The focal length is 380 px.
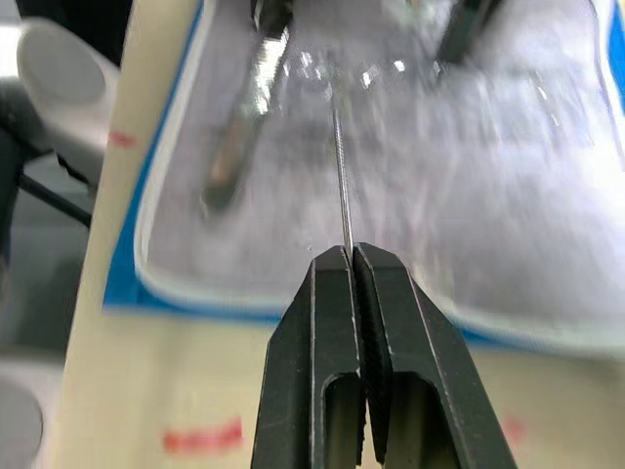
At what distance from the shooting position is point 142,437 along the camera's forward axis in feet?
0.335

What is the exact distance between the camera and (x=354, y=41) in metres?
0.154

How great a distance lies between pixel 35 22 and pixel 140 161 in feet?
0.718

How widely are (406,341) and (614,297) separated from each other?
0.109m

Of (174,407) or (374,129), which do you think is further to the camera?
(374,129)

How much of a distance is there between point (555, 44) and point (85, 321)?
211 millimetres

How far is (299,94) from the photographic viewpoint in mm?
140

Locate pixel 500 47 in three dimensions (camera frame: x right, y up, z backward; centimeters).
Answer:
(8.1, 7.9, -16.2)

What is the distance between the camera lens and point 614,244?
134 millimetres

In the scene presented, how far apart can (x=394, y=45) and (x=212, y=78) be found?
0.076m

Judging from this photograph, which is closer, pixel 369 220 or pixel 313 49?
pixel 369 220

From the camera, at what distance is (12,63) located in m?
0.236

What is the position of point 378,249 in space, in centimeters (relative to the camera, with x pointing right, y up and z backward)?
(1.6, -0.5, -9.4)

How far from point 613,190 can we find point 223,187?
0.145 m

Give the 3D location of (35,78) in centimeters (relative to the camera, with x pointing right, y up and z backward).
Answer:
(-18.2, 10.0, -24.6)

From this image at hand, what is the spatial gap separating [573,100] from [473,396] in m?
0.155

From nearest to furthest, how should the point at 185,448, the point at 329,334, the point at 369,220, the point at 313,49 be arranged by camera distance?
the point at 329,334, the point at 185,448, the point at 369,220, the point at 313,49

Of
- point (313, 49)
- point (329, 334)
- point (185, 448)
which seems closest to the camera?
point (329, 334)

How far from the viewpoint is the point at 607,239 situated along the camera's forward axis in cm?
13.5

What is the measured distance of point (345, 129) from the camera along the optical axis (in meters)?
0.137

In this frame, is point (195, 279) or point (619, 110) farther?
point (619, 110)

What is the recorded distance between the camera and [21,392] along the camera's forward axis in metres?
0.217

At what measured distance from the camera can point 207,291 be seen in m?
0.109
